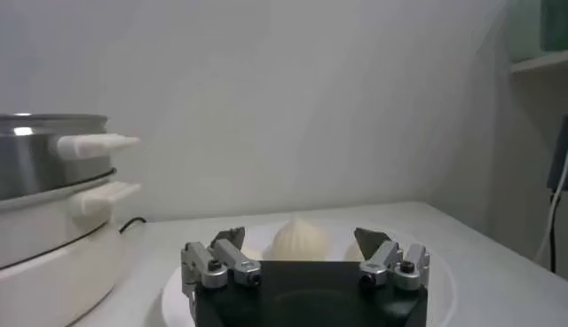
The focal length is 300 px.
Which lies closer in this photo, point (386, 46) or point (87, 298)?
point (87, 298)

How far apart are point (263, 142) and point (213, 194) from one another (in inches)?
6.08

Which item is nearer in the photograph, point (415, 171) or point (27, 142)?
point (27, 142)

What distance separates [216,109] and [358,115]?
29.9 cm

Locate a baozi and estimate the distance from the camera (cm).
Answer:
(300, 241), 36.6 cm

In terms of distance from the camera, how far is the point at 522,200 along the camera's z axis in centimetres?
72.8

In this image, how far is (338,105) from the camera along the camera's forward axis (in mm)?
628

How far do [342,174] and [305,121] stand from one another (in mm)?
145

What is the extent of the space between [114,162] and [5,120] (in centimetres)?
38.0

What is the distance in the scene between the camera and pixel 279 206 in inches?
25.60

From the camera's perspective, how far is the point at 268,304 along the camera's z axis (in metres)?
0.128

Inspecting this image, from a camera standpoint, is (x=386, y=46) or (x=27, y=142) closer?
(x=27, y=142)

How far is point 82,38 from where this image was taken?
1.855ft

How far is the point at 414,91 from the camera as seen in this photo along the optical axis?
2.123ft

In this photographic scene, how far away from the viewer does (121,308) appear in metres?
0.334

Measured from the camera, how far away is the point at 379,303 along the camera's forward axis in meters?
0.130

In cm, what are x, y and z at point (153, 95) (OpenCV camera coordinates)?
(-27.2, -14.4, 59.3)

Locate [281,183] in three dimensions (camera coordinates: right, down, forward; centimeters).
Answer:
(-1.2, 3.6, 64.5)
